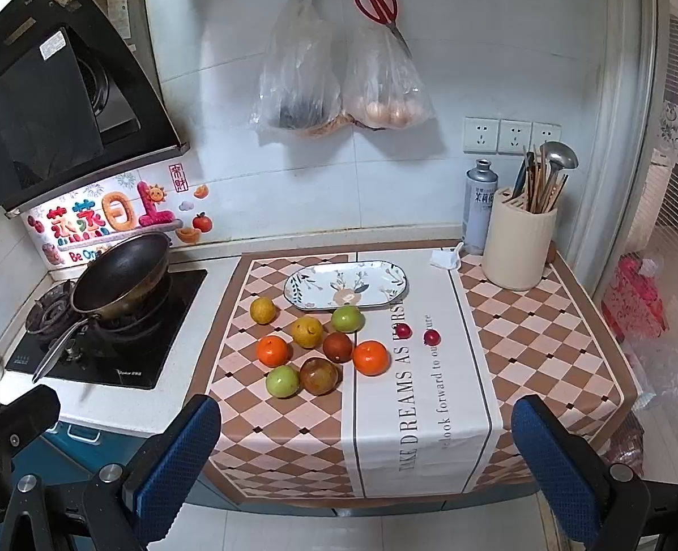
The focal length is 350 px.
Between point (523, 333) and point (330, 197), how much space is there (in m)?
0.566

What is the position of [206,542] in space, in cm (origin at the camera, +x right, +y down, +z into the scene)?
(-52.1, 97.6, 94.8)

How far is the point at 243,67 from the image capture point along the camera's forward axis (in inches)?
26.58

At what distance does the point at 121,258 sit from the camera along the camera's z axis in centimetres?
85.0

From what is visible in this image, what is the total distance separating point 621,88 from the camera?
0.494 metres

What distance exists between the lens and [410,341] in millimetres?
663

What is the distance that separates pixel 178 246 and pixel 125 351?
0.384 m

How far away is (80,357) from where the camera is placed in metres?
0.719

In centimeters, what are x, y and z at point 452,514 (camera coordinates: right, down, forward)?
(38.9, 83.9, 97.1)

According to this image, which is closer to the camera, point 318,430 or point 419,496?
point 318,430

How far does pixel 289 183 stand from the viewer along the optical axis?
0.866 metres

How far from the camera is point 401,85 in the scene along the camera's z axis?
61.5 centimetres

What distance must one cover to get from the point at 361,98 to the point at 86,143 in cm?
58.6

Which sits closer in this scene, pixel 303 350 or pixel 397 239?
pixel 303 350

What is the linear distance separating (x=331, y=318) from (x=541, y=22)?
836 mm

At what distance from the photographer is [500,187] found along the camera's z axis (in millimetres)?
819

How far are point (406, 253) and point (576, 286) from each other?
0.452 meters

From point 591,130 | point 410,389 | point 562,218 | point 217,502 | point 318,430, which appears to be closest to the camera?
point 318,430

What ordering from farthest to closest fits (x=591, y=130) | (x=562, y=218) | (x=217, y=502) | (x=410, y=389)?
(x=217, y=502)
(x=562, y=218)
(x=591, y=130)
(x=410, y=389)

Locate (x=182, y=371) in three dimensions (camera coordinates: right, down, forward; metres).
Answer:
(-0.334, 0.197, 0.665)

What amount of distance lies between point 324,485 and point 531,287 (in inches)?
25.26

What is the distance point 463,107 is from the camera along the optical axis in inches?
27.98

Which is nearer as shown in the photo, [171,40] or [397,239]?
[171,40]
